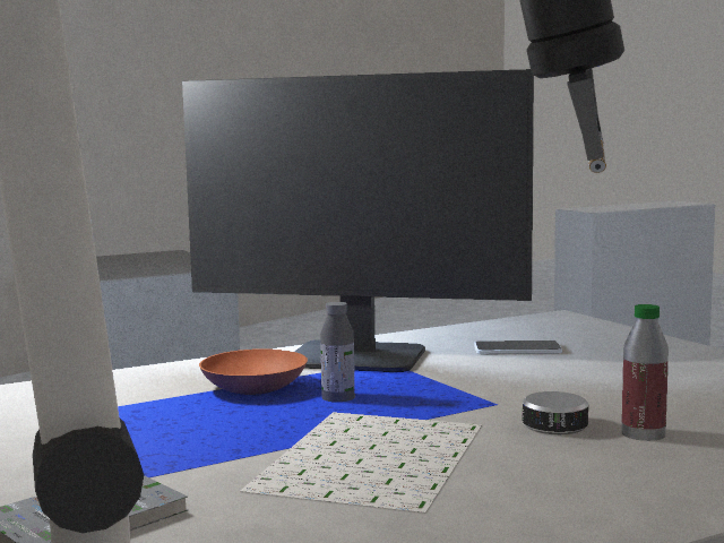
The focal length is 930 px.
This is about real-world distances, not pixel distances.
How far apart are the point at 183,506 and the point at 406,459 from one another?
0.276 meters

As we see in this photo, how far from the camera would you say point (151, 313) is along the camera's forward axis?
2817 millimetres

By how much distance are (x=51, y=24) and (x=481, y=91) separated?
37.18 inches

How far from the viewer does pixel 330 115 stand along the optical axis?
5.082 ft

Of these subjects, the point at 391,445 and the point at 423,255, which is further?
the point at 423,255

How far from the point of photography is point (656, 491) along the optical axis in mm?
1001

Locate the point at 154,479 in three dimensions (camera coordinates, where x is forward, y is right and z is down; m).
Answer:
(1.065, -0.237, 0.237)

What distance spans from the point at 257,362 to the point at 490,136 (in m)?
0.520

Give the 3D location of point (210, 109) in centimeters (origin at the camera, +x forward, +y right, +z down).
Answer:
(159.9, -25.9, -27.8)

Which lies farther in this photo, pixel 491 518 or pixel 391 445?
pixel 391 445

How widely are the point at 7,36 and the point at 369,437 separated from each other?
0.722m

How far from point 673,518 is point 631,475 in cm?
11.8

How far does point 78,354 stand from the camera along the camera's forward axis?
666mm

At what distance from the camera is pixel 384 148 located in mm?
1536

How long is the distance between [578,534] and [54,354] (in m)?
0.526

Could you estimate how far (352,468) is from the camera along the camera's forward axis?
3.551 feet

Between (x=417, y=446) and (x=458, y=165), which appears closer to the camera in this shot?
(x=417, y=446)

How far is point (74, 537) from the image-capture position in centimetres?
68.5

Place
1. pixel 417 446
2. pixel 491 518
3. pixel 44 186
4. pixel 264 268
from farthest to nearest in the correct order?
pixel 264 268, pixel 417 446, pixel 491 518, pixel 44 186

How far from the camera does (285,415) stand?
1290mm

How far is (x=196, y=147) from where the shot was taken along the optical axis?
161.6 centimetres

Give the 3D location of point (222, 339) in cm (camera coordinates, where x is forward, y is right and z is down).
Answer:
(293.3, -43.9, 21.5)

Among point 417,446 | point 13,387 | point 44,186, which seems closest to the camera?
point 44,186
